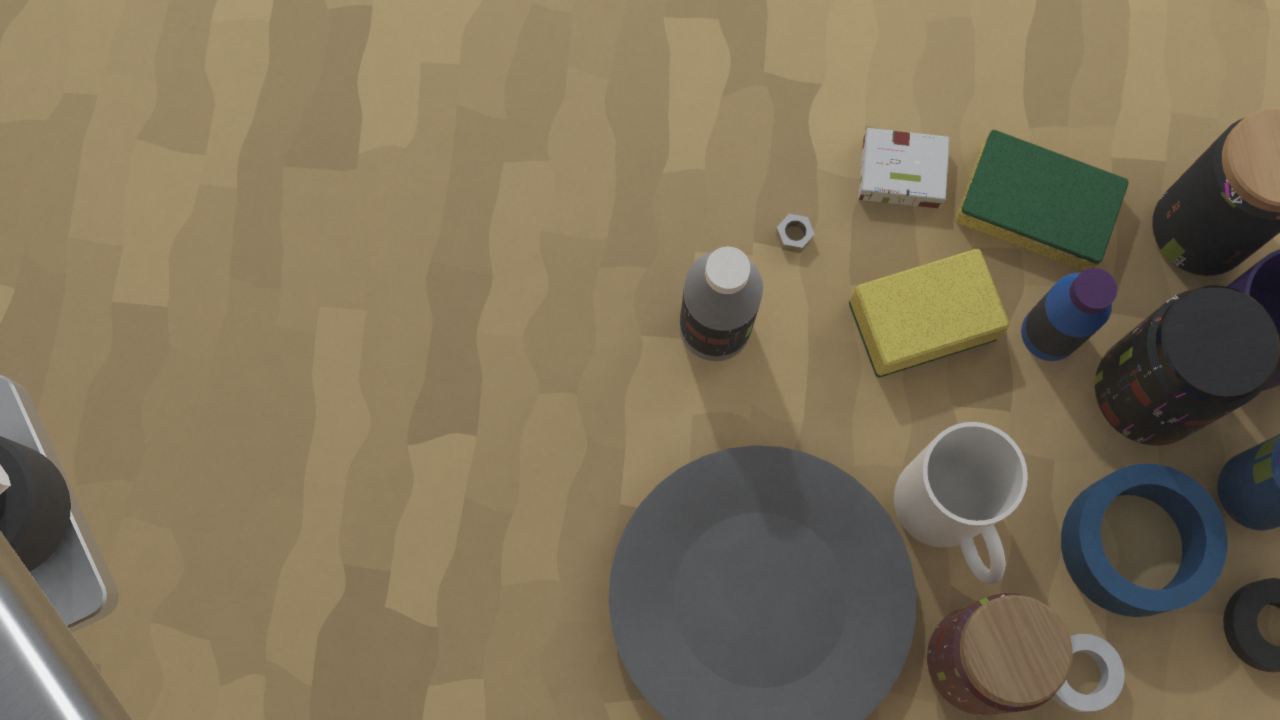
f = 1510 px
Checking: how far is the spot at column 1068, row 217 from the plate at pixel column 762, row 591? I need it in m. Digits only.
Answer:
0.373
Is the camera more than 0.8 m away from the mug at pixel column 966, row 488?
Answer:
Yes.
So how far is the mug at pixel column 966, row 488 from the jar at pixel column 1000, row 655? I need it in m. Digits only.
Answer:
0.171
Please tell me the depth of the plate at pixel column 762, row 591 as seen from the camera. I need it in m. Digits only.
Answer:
1.112
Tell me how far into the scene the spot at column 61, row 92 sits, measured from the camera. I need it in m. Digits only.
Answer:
1.210
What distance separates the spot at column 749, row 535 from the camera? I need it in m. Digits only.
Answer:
1.123
